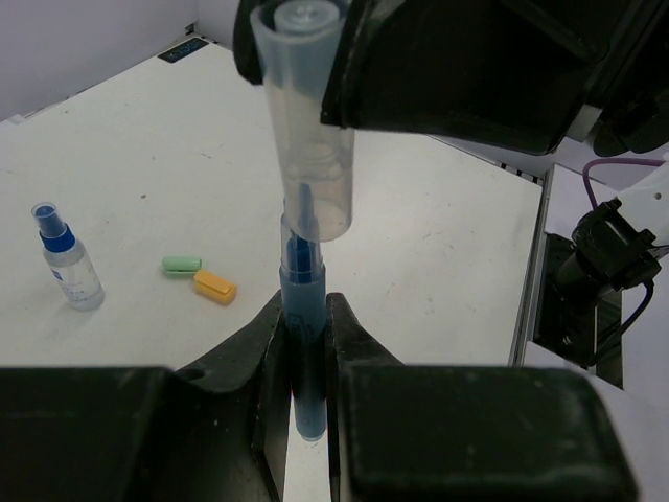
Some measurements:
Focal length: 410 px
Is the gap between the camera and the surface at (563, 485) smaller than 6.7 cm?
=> Yes.
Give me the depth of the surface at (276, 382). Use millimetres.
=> It's 95 mm away.
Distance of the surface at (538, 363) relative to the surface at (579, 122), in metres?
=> Best guess: 0.427 m.
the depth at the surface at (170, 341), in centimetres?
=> 40.6 cm.
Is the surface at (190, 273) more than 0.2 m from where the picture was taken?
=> Yes.
